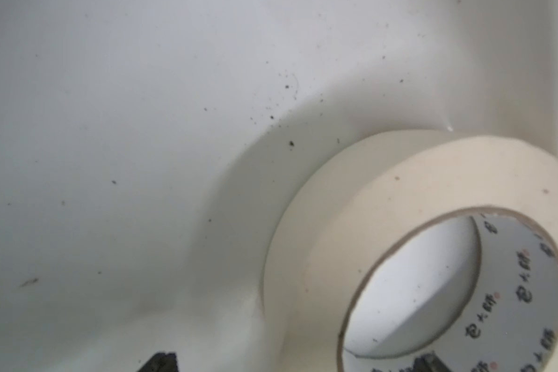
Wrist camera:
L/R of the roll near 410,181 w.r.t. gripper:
right
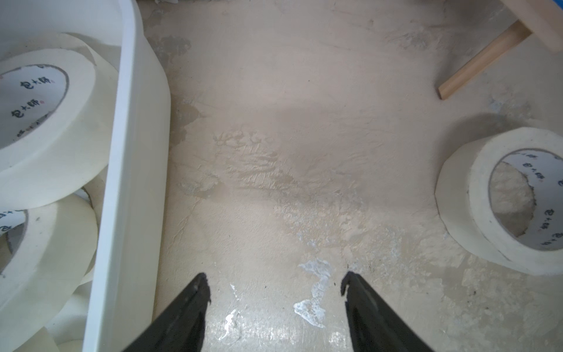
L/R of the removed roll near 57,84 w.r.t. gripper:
left
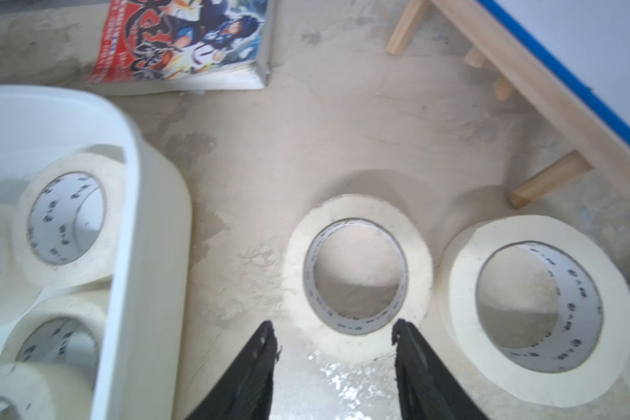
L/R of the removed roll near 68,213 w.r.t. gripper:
left
